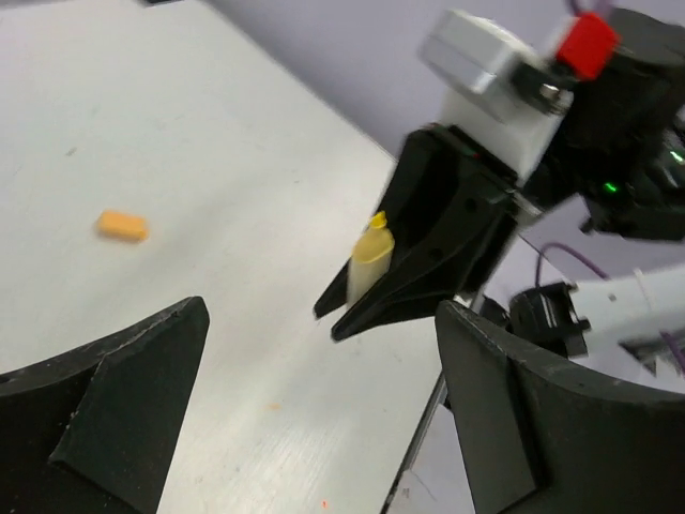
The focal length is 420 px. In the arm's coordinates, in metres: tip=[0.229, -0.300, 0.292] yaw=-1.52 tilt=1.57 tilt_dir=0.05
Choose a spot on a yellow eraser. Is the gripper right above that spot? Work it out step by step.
Yellow eraser: at (120, 225)
Going straight down, the gripper lands at: (186, 471)
Error right in the image ≈ -0.116 m
Error up in the image ≈ 0.203 m
Image right, in the arm's axes = (cos(yaw), sin(yaw)) = (cos(-1.52), sin(-1.52)) = (0.051, -0.999)
Image up, in the arm's axes = (-sin(yaw), cos(yaw)) = (0.999, 0.051)
Move = error right · image right + error up · image up = -0.116 · (0.051, -0.999) + 0.203 · (0.999, 0.051) = (0.197, 0.126) m
New position = tip + move = (0.229, -0.300) + (0.197, 0.126) = (0.426, -0.174) m
Length of the move = √(0.197² + 0.126²) = 0.234 m
Lined up (within 0.02 m)? 0.234 ≥ 0.02, so no
